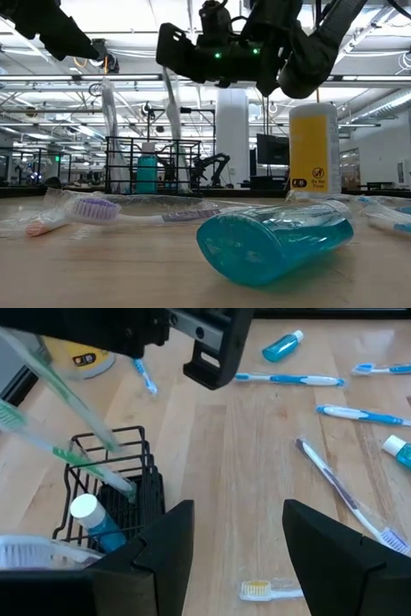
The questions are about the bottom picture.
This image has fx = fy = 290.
Question: How should I move, left or right, to get my gripper in line with the caddy seen at [115, 486]?
Answer: left

Question: After going 8 cm forward, am I still short of the caddy seen at [115, 486]?
Answer: yes

